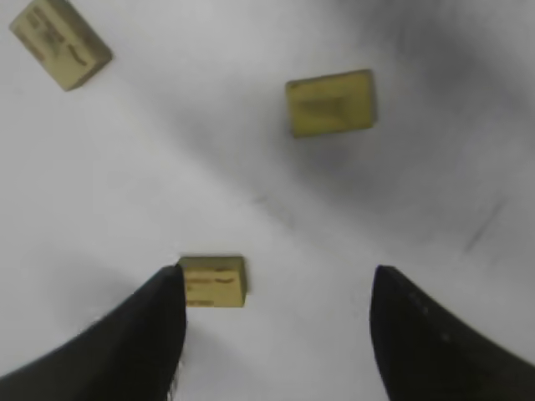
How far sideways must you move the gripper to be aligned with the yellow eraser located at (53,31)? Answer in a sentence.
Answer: The arm's lateral step to align the jaws with the yellow eraser located at (53,31) is 8.6 centimetres to the left.
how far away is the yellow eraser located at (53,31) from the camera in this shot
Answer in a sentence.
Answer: The yellow eraser located at (53,31) appears at a camera distance of 16.0 centimetres.
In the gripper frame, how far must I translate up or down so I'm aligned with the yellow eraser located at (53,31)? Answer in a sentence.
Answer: For the arm to point straight at the yellow eraser located at (53,31), its up/down shift in the gripper's own frame is 7.4 centimetres up.
